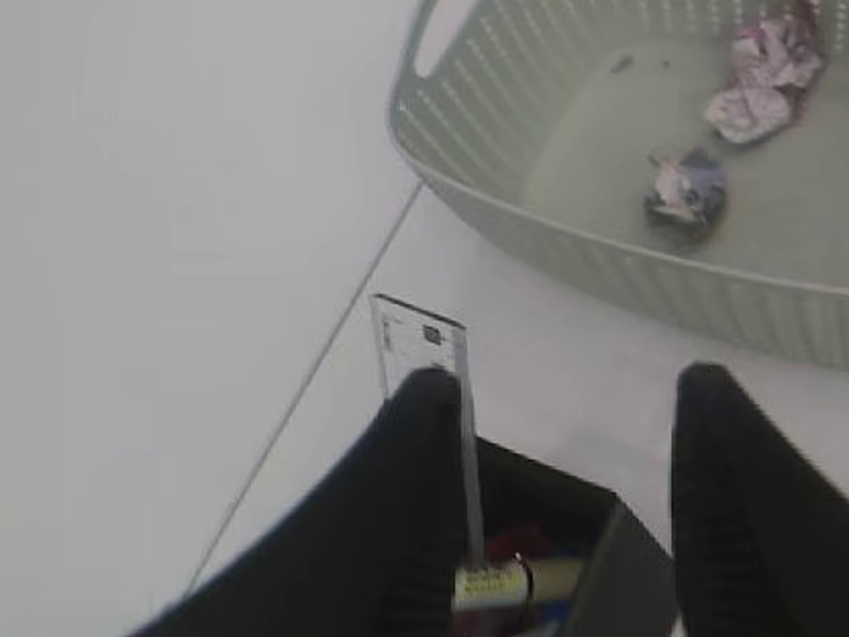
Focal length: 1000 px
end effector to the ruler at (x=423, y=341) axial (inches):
4.5
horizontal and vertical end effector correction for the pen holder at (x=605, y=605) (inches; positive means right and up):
[0.5, -4.6]
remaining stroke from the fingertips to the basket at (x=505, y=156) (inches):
11.3
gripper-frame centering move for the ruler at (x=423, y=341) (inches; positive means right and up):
[-1.3, -2.1]
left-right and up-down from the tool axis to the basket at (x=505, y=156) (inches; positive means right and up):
[-0.8, -2.7]
